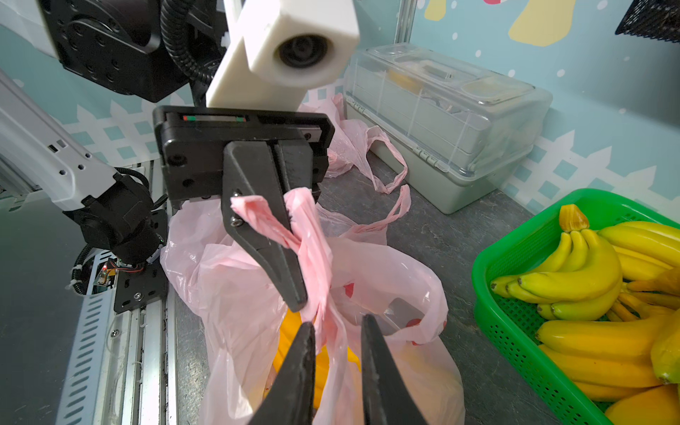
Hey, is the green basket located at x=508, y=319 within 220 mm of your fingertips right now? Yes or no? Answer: no
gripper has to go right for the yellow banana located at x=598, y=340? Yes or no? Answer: yes
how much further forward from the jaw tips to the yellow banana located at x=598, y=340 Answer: 4.5 in along the approach axis.
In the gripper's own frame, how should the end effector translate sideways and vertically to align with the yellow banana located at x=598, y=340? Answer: Move 11.5 in to the right and 6.1 in down.
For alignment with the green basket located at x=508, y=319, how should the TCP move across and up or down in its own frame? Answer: In gripper coordinates, pointing the fingers straight at the green basket located at x=508, y=319 calls for a shift of 7.9 in to the right and 5.7 in down.
